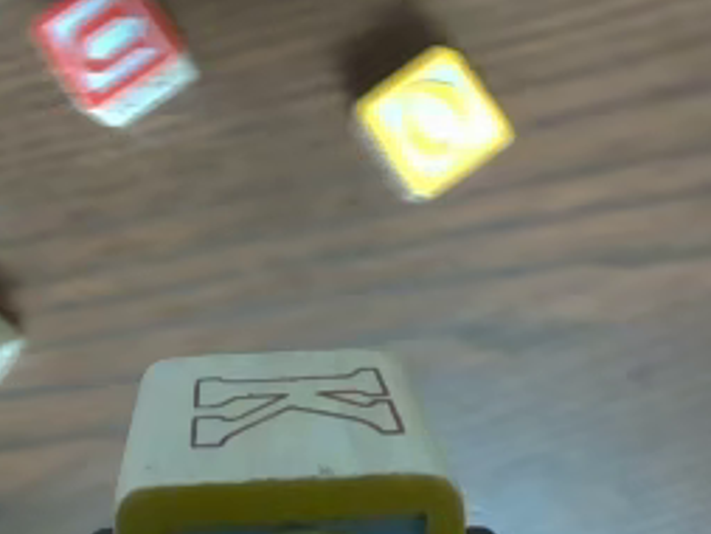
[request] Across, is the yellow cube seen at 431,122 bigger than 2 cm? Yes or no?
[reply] Yes
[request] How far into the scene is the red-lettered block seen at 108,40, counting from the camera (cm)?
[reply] Around 24.2 cm.
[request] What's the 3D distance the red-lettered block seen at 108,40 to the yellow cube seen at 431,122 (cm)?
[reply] Estimated: 8.8 cm.
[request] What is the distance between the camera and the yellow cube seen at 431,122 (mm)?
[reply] About 240 mm from the camera.
